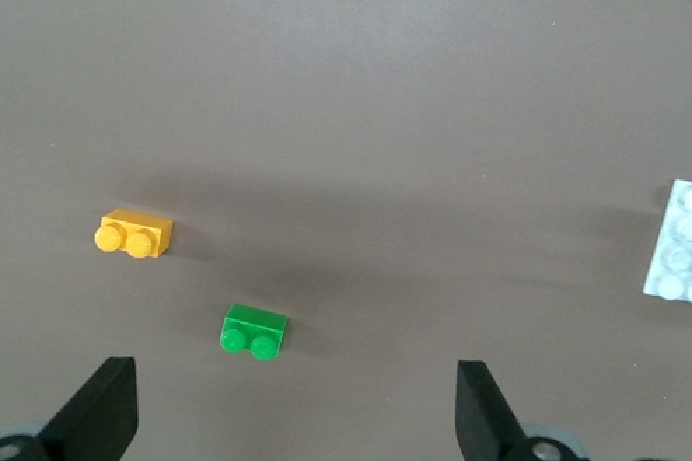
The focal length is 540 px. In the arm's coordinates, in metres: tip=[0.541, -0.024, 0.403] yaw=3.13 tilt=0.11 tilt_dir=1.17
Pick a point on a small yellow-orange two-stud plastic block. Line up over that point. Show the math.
Small yellow-orange two-stud plastic block: pixel (140, 234)
Spot straight below the gripper: (339, 153)
Offset right in the picture ~ -0.197 m
Offset up in the picture ~ -0.071 m
Picture right, in the arm's axes = (cos(yaw), sin(yaw)) = (cos(3.13), sin(3.13)) = (-1.000, 0.012)
Picture up, in the arm's axes = (-sin(yaw), cos(yaw)) = (-0.012, -1.000)
Move = offset right * picture right + offset up * picture up = -0.197 * (-1.000, 0.012) + (-0.071) * (-0.012, -1.000) = (0.198, 0.069) m
Target = tip + move = (0.541, -0.024) + (0.198, 0.069) = (0.739, 0.045) m
Length of the move = sqrt(0.198**2 + 0.069**2) = 0.210 m
Lined up already (within 0.02 m)? 0.210 >= 0.02, so no
